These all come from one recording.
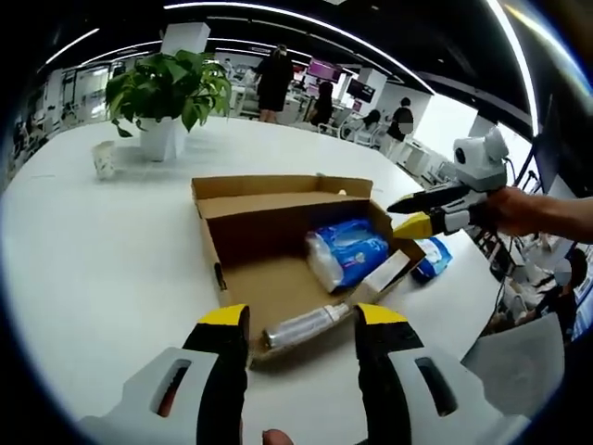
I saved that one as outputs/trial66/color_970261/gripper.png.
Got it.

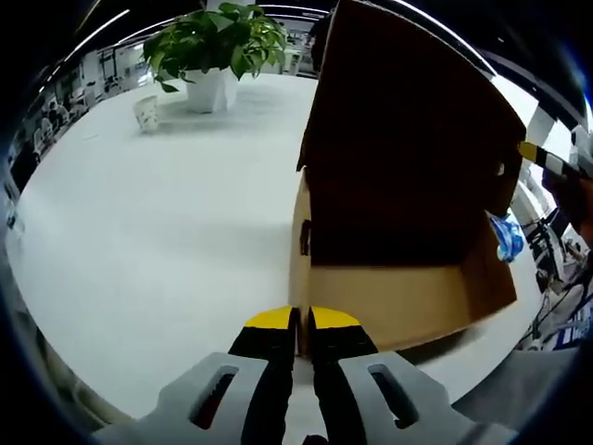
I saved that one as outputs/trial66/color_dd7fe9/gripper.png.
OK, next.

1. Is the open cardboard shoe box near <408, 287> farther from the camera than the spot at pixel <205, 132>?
no
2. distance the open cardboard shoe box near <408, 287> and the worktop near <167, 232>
306 mm
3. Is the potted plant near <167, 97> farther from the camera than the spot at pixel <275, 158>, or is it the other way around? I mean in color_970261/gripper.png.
the spot at pixel <275, 158>
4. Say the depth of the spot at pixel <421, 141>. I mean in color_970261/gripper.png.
4567 mm
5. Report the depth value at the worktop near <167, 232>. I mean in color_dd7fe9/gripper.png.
203 mm
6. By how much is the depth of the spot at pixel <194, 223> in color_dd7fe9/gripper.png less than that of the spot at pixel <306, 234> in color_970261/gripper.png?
96 mm
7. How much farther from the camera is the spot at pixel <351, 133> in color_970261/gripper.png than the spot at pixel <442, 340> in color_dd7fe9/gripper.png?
2812 mm
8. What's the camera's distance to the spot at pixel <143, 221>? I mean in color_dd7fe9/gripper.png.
203 mm
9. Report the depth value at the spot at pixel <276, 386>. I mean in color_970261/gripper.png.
155 mm
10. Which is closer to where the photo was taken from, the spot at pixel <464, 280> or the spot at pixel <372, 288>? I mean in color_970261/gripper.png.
the spot at pixel <372, 288>
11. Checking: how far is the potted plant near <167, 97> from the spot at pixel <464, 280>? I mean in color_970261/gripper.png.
876 mm
